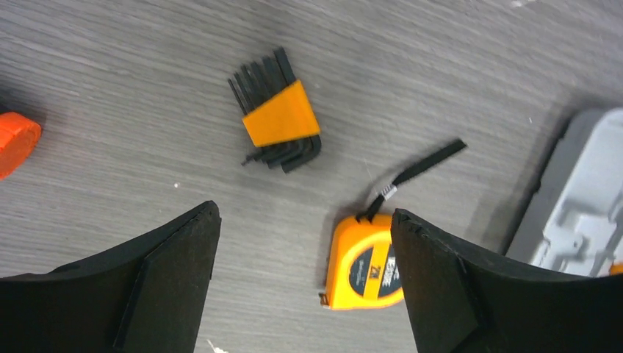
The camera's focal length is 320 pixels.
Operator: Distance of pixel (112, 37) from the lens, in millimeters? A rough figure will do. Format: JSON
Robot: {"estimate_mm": 148}
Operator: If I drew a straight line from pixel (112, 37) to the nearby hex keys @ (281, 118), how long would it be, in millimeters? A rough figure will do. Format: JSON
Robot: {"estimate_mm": 88}
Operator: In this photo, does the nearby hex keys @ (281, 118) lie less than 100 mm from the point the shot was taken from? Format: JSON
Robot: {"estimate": false}
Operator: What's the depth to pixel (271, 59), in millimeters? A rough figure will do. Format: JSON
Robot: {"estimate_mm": 162}
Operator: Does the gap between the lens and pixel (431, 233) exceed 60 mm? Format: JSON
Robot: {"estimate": true}
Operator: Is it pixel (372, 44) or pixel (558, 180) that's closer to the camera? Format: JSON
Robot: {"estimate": "pixel (372, 44)"}
